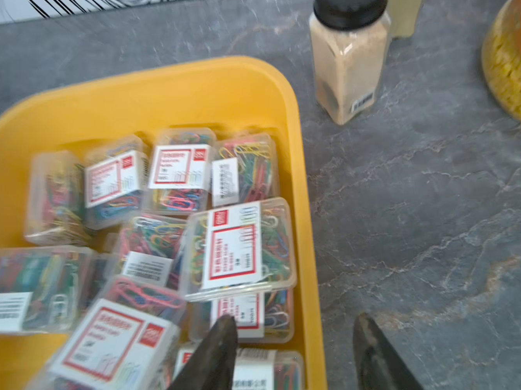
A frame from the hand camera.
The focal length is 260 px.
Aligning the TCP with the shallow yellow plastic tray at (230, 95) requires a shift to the left.
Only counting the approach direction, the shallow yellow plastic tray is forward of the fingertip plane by 0.15 m.
